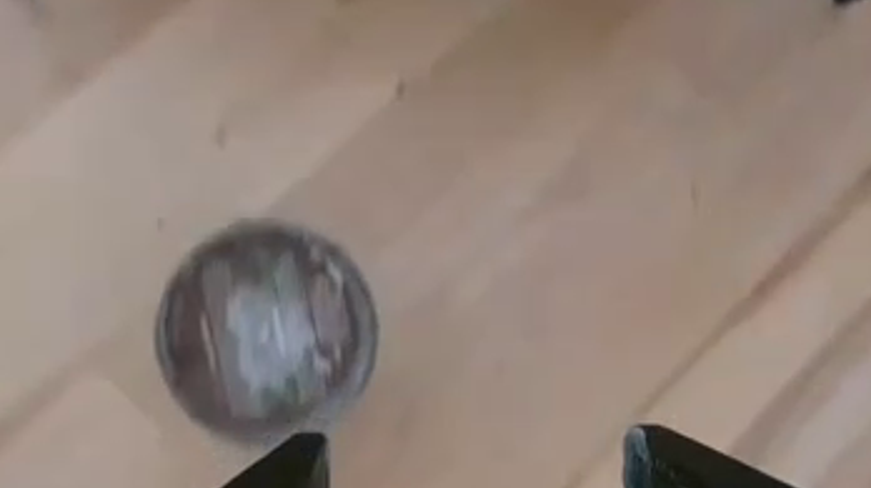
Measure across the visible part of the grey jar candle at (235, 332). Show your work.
Actual span: about 7.5 cm
Endpoints: (156, 332), (376, 332)
Span in the image = 376 - 156 = 220 px
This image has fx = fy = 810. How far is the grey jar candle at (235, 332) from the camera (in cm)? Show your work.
Depth = focal length * actual span / span in the image = 810 * 7.5 / 220 = 27.6 cm
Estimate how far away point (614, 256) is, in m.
0.394
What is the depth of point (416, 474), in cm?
37.4
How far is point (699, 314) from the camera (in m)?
0.401
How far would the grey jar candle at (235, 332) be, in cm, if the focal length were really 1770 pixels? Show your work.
Depth = focal length * actual span / span in the image = 1770 * 7.5 / 220 = 60.3 cm
